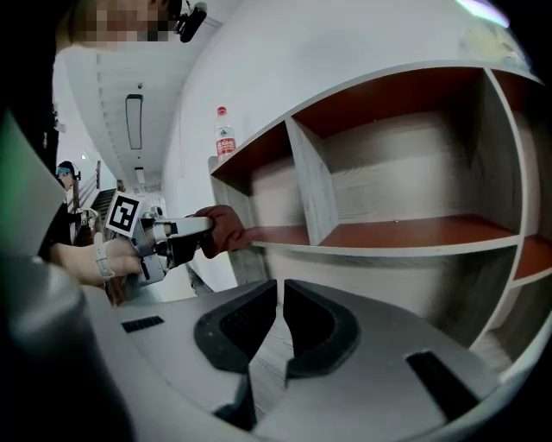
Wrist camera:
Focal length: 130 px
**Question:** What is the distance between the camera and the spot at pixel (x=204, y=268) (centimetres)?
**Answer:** 122.0 centimetres or so.

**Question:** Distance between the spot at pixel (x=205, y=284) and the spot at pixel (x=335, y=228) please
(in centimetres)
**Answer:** Somewhere around 176.3 centimetres.

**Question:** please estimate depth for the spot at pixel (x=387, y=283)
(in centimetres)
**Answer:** The depth is 23.4 centimetres.

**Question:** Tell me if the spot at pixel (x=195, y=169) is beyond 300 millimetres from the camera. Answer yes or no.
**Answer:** yes

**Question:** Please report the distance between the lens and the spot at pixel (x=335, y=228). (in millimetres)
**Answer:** It's about 263 millimetres away.

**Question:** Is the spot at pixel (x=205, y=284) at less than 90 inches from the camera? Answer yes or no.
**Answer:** yes

